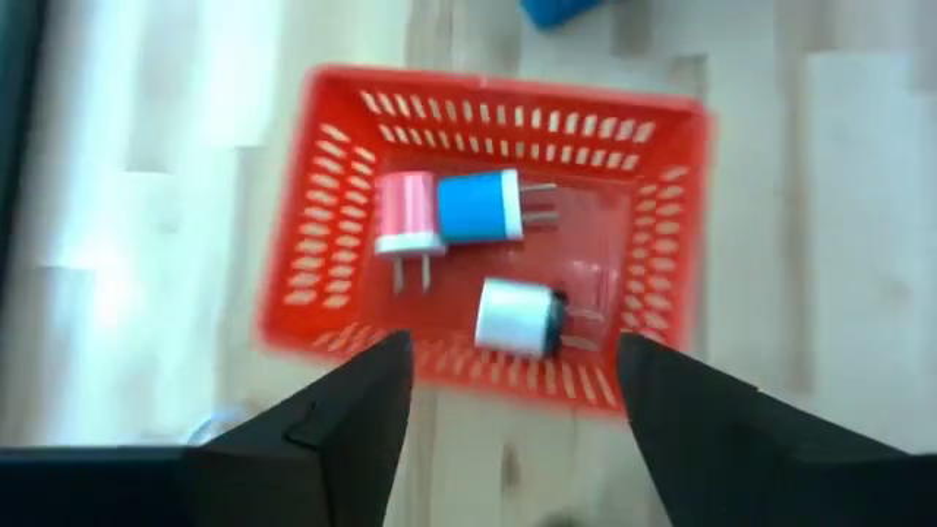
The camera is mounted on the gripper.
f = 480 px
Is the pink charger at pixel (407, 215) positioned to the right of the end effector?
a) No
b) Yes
a) No

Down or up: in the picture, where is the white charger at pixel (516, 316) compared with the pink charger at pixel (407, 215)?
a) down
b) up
a) down

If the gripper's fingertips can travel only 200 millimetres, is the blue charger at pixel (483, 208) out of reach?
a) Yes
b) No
b) No

